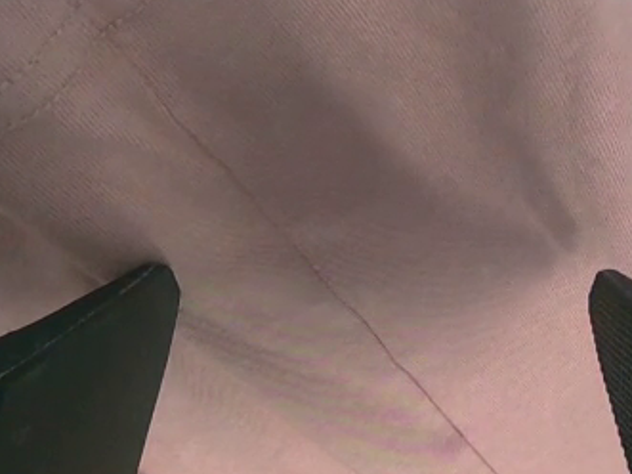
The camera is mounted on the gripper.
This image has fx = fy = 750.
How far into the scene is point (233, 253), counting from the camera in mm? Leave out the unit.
155
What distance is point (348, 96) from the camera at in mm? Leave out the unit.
139
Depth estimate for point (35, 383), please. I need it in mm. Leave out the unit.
98
